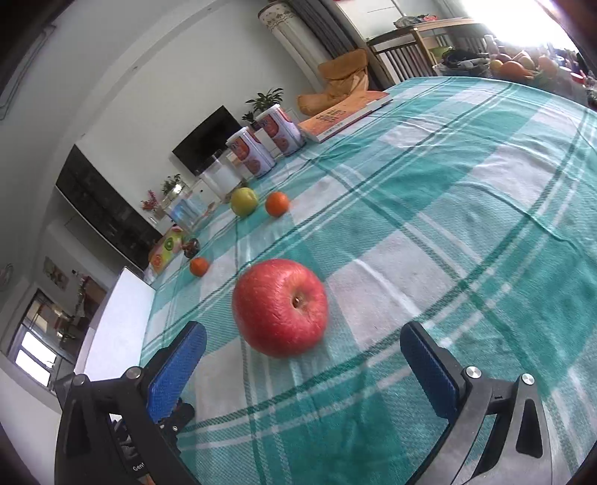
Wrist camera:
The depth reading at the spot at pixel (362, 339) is 14 centimetres.
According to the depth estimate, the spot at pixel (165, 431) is 13 centimetres from the camera.
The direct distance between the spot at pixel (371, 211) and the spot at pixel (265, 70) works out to 296 centimetres.
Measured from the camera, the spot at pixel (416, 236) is 17 centimetres away.
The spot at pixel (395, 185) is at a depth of 22 centimetres.
